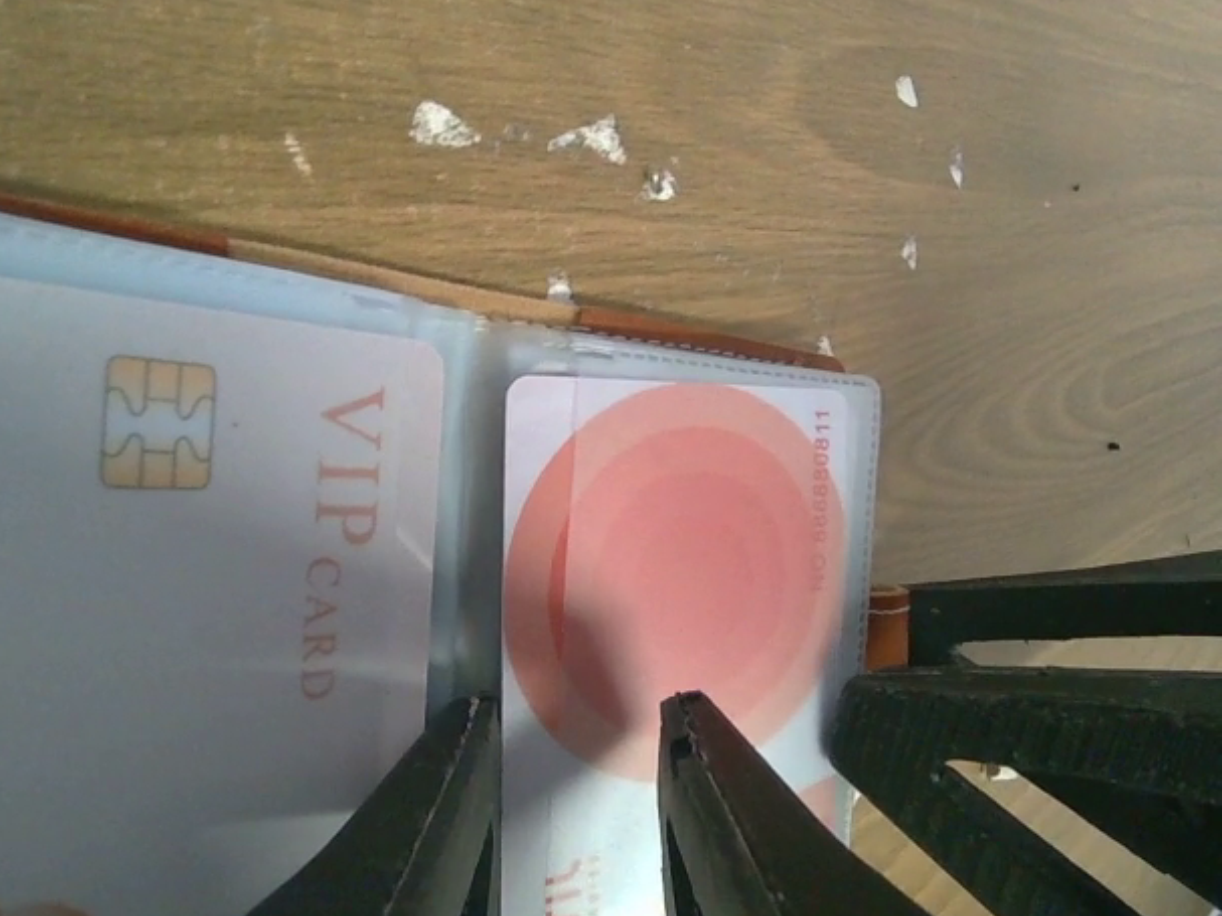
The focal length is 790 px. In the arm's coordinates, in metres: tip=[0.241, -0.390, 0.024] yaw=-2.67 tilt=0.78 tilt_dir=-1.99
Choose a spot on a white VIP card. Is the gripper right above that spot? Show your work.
White VIP card: pixel (186, 494)
Where the gripper would land: (573, 743)
Offset right in the picture ≈ -0.043 m
Offset up in the picture ≈ 0.032 m
Picture right, in the arm's axes = (cos(yaw), sin(yaw)) = (cos(-2.67), sin(-2.67)) = (-0.891, -0.454)
Picture up, in the arm's axes = (-sin(yaw), cos(yaw)) = (0.454, -0.891)
Move = offset right × picture right + offset up × picture up = -0.043 × (-0.891, -0.454) + 0.032 × (0.454, -0.891) = (0.053, -0.009) m
New position = tip + move = (0.241, -0.390) + (0.053, -0.009) = (0.294, -0.399) m
Length of the move = √(0.053² + (-0.009)²) = 0.054 m
Lined up (within 0.02 m)? 0.054 ≥ 0.02, so no
